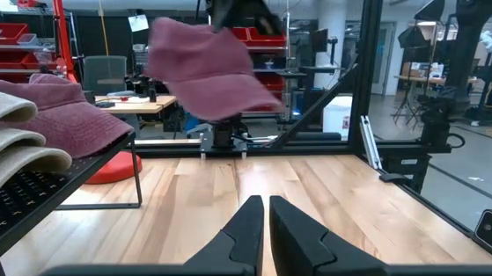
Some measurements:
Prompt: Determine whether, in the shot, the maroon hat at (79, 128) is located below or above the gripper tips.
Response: Above.

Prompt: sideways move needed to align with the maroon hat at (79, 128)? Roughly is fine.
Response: Left by 21 cm.

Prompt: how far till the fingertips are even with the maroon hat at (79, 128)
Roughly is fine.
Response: 24 cm.

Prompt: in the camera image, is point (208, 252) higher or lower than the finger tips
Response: Lower.

